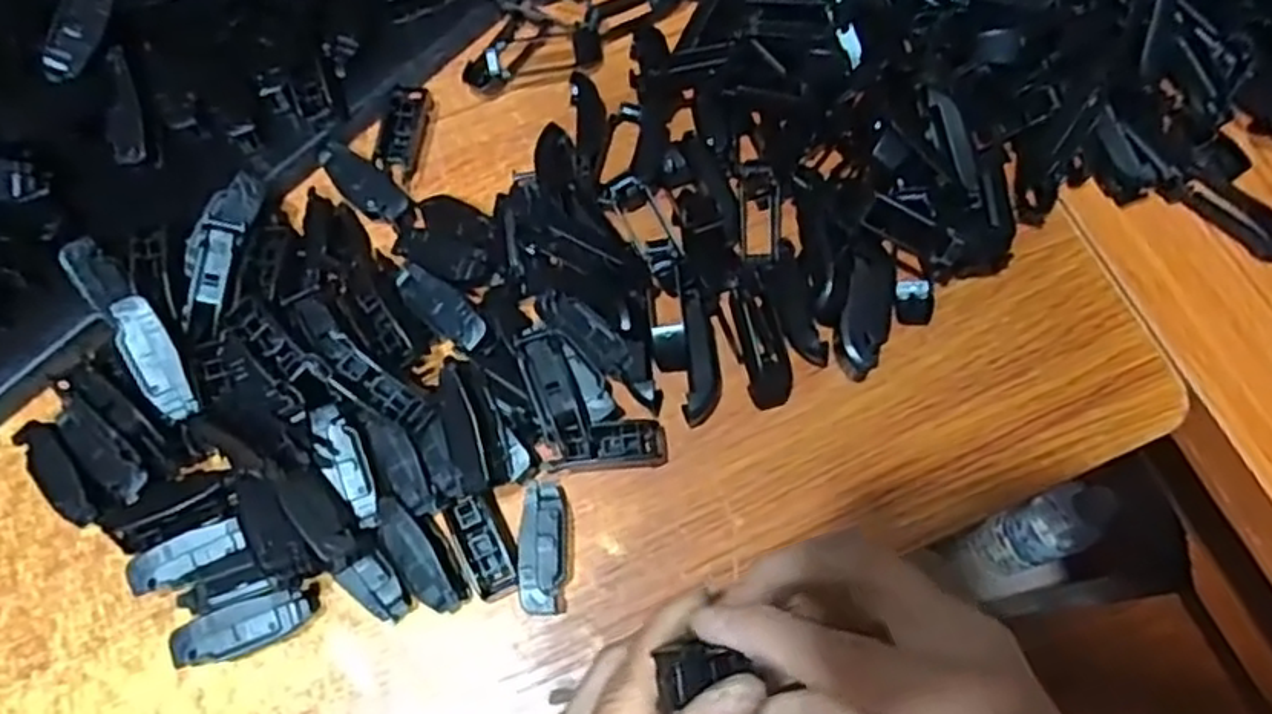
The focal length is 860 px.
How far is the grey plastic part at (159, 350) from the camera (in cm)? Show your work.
Edges: (120, 299), (184, 419)
Actual size ~ 5.2 cm
Size in the image = sqrt((184 - 120)**2 + (419 - 299)**2) = 136 px
Distance from the camera = focal length * actual size / size in the image = 860 * 5.2 / 136 = 32.9 cm
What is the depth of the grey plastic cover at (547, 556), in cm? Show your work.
Edges: (544, 480), (543, 615)
Actual size ~ 5.2 cm
Size in the image = sqrt((544 - 543)**2 + (615 - 480)**2) = 135 px
Distance from the camera = focal length * actual size / size in the image = 860 * 5.2 / 135 = 33.1 cm
